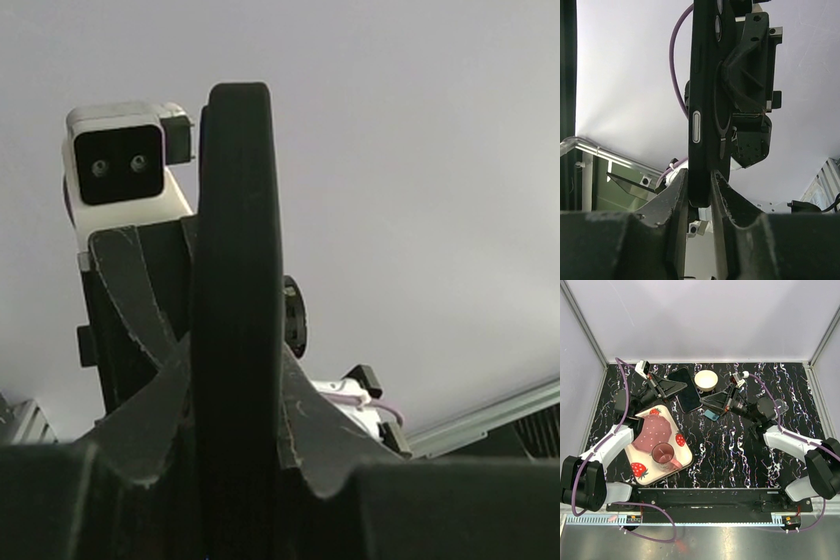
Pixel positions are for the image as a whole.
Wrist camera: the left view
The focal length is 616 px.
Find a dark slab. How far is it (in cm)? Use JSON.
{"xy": [233, 358], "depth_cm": 8.2}
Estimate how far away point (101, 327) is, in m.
0.268
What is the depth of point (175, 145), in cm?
29.4
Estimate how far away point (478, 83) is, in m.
0.806
